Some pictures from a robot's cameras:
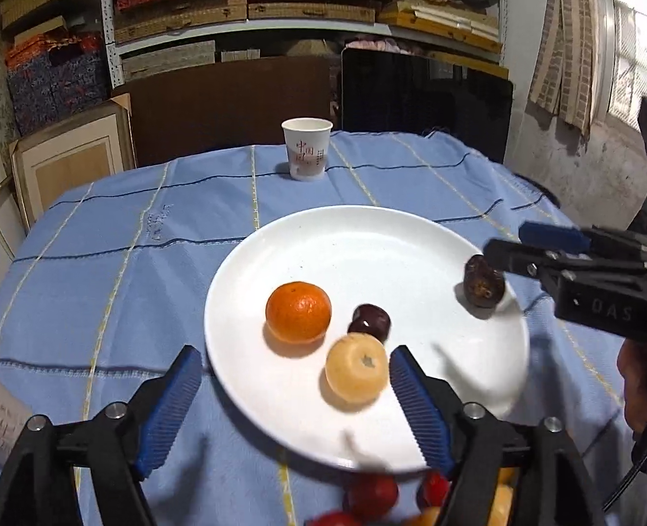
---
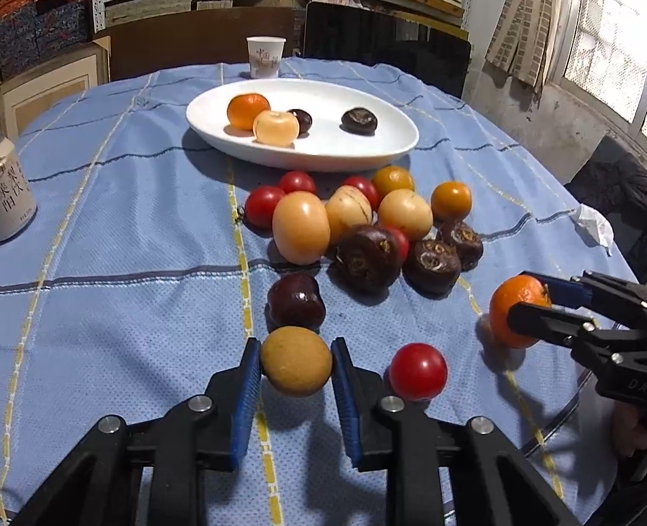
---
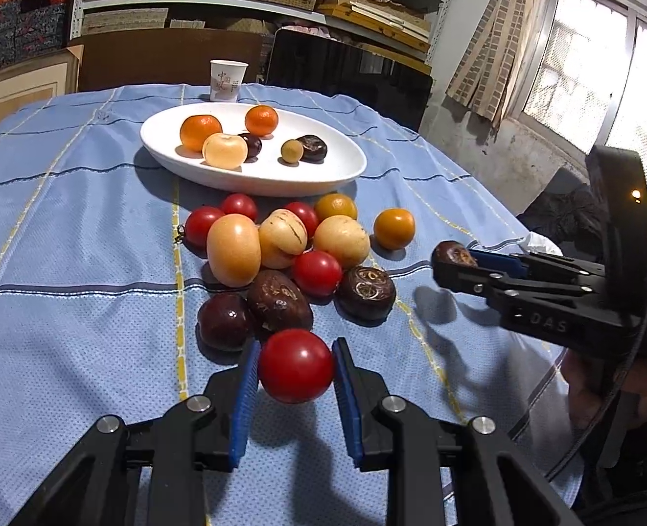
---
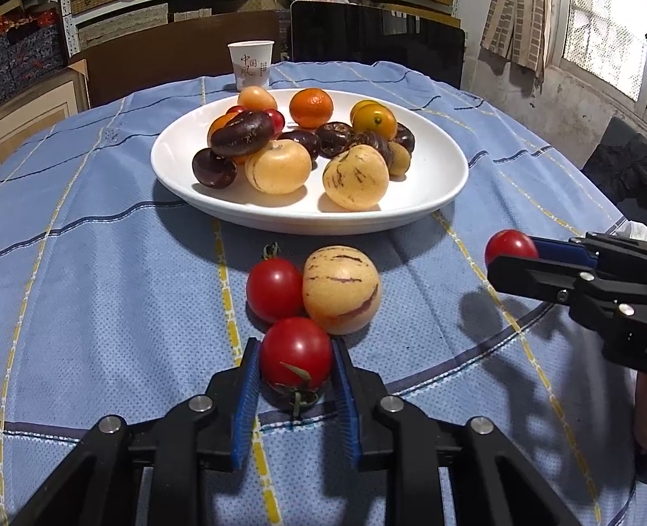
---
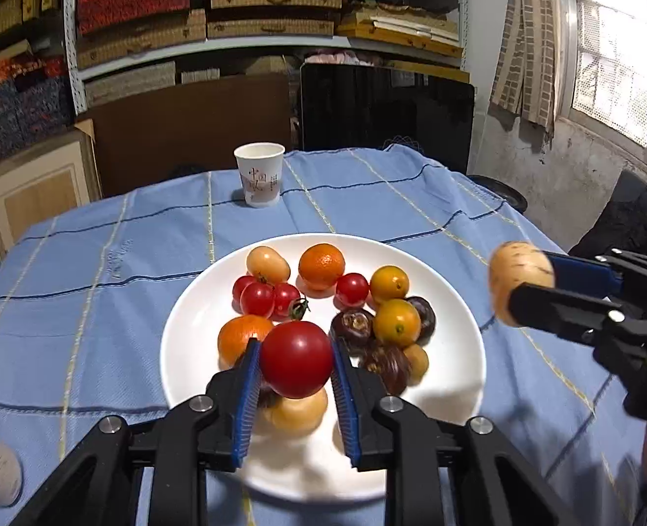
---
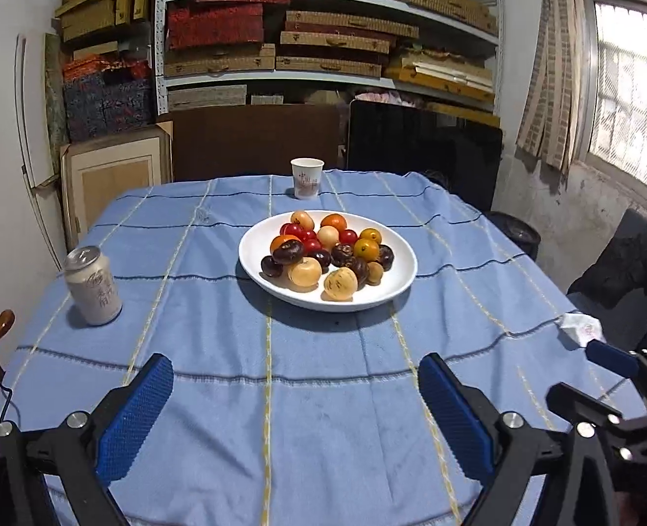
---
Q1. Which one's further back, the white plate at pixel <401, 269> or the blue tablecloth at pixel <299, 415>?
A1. the white plate

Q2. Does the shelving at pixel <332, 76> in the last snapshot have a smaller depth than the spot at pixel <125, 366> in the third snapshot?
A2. no

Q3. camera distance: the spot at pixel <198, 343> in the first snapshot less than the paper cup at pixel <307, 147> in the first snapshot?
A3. yes

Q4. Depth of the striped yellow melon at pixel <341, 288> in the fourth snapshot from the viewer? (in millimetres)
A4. about 122 mm

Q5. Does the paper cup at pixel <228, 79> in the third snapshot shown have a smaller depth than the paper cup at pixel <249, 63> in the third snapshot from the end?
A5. no

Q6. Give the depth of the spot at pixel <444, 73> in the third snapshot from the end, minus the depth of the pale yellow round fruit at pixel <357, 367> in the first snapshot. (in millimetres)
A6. 1163 mm

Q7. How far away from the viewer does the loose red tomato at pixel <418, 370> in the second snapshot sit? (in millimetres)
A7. about 130 mm

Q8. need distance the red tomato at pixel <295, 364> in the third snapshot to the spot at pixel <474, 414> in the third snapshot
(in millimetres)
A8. about 138 mm

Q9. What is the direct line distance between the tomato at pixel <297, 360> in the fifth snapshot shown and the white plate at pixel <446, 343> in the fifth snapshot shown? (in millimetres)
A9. about 189 mm

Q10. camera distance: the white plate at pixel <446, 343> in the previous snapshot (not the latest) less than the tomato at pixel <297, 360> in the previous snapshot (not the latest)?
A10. no

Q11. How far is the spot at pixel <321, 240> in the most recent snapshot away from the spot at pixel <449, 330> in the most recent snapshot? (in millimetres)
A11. about 233 mm

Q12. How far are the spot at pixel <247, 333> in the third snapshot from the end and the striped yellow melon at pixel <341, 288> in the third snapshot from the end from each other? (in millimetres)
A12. about 53 mm

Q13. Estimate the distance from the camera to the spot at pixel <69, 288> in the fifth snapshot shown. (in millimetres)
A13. about 275 mm

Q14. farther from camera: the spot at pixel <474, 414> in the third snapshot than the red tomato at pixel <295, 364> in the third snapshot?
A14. yes

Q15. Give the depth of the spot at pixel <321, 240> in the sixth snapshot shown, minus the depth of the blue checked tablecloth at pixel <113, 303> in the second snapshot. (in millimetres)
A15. 317 mm

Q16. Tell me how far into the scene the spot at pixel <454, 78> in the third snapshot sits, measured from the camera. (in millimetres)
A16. about 1397 mm

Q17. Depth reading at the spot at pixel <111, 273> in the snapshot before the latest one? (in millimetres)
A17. about 302 mm

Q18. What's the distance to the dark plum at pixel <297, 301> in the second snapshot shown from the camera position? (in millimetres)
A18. about 149 mm

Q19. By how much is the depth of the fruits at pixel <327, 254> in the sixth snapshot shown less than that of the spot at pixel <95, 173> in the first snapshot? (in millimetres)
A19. 494 mm

